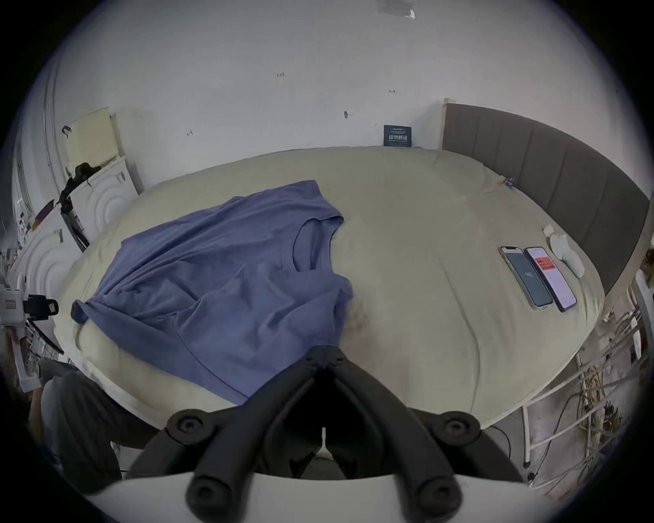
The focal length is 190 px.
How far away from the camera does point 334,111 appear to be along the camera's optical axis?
875 mm

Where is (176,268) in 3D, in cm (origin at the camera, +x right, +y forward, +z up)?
(-24.7, 25.5, -1.0)

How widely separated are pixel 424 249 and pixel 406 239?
1.40 inches

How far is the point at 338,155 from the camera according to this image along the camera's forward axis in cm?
75.9

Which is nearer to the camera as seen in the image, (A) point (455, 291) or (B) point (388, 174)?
(A) point (455, 291)

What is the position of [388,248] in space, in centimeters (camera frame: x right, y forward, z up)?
(9.8, 29.5, 2.1)

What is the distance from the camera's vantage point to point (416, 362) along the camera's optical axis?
175 mm

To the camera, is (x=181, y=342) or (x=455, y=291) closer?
(x=181, y=342)

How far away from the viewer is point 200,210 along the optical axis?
41.5 centimetres

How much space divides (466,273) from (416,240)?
0.329 feet

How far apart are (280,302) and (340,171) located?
1.620 ft

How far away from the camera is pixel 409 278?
0.253 metres

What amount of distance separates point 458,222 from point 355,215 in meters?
0.219

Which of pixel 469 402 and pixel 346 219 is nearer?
pixel 469 402

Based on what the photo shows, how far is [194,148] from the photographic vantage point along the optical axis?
930 mm

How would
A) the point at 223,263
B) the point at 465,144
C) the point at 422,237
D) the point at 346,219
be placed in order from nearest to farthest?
the point at 223,263, the point at 422,237, the point at 346,219, the point at 465,144

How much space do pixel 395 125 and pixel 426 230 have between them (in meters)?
0.982

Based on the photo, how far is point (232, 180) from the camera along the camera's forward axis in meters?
0.626

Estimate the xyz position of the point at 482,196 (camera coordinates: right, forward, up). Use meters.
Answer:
(0.433, 0.405, 0.182)

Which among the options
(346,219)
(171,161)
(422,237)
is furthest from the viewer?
(171,161)

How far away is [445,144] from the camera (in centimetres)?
85.2

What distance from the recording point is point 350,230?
333 mm

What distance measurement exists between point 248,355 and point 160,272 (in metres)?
0.221
